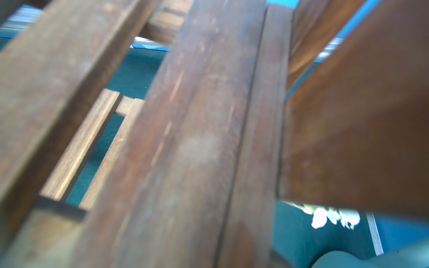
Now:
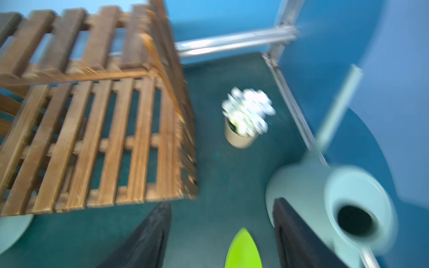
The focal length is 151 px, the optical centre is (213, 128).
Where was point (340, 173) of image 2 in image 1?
out of view
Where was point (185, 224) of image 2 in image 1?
out of view
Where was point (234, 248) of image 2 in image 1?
out of view
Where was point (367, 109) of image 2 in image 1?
out of view
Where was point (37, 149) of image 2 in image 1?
out of view
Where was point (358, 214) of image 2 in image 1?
out of view
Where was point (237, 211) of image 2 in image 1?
out of view
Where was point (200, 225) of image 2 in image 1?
out of view
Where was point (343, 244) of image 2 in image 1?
out of view
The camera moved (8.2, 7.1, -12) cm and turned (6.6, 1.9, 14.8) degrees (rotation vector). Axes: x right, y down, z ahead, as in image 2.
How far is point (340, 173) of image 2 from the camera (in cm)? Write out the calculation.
Match in image 1: out of view, so can't triangulate
Depth: about 21.6 cm
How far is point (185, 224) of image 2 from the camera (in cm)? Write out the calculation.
Match in image 1: out of view, so can't triangulate
Depth: about 33.2 cm
